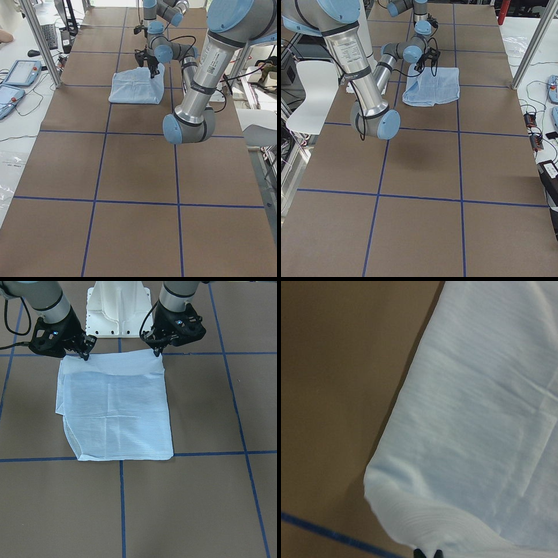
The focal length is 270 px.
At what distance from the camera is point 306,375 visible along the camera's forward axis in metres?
0.310

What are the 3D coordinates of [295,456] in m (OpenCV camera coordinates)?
(-0.147, 0.044, 0.314)

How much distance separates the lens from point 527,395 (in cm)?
34.9

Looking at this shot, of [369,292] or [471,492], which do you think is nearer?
[369,292]

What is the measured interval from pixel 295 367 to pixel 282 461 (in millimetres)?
112

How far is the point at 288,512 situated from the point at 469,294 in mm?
344

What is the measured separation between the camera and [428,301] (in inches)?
12.75

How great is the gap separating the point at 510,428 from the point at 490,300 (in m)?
0.162

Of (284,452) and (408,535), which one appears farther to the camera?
(284,452)

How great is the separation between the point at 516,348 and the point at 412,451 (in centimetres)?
18.4

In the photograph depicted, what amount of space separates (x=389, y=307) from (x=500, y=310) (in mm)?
137

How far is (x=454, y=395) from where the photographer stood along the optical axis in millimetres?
335

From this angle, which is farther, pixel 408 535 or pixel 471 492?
pixel 471 492

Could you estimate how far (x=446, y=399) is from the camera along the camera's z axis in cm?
33.4

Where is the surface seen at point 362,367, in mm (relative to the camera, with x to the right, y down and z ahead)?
(-68, -62, 319)

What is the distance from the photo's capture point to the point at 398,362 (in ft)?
1.067

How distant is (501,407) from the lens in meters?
0.345

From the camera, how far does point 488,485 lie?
0.348 m

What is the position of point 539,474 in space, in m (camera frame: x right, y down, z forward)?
(0.156, 0.072, 0.354)

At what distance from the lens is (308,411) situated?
1.027 ft

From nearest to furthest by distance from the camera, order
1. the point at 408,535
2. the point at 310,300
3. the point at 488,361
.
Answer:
the point at 408,535 < the point at 310,300 < the point at 488,361

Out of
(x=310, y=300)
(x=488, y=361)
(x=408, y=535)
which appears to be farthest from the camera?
(x=488, y=361)

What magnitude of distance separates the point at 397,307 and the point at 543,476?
0.282 metres
